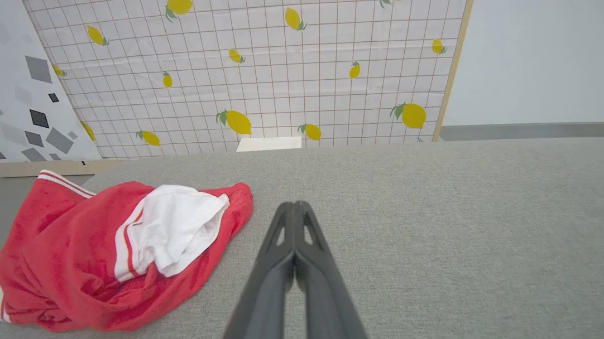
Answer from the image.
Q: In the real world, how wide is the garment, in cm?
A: ~19.5 centimetres
